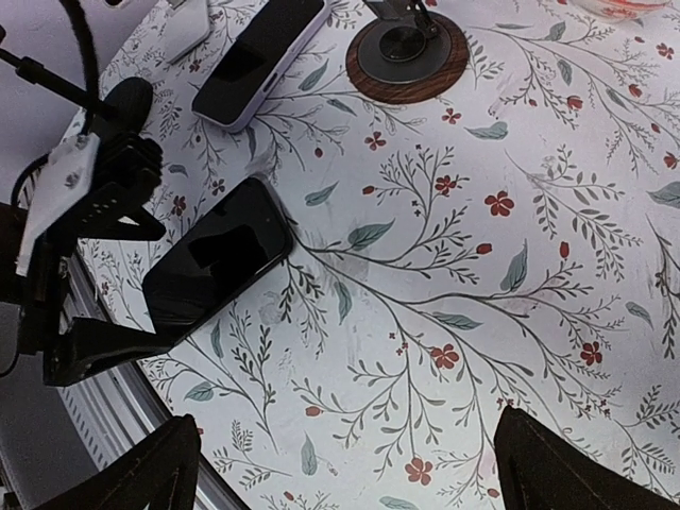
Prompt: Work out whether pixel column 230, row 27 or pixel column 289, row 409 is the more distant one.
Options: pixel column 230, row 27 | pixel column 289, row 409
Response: pixel column 230, row 27

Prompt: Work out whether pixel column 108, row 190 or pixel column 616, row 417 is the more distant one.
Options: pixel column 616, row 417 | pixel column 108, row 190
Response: pixel column 616, row 417

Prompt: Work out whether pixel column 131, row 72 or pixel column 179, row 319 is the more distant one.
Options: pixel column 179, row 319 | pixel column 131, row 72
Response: pixel column 131, row 72

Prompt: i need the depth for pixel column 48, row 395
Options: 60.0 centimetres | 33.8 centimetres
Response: 33.8 centimetres

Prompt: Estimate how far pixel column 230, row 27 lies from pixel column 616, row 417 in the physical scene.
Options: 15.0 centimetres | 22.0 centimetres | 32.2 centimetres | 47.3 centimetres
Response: 47.3 centimetres

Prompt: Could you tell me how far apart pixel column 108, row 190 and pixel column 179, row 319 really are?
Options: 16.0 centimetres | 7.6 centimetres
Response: 16.0 centimetres

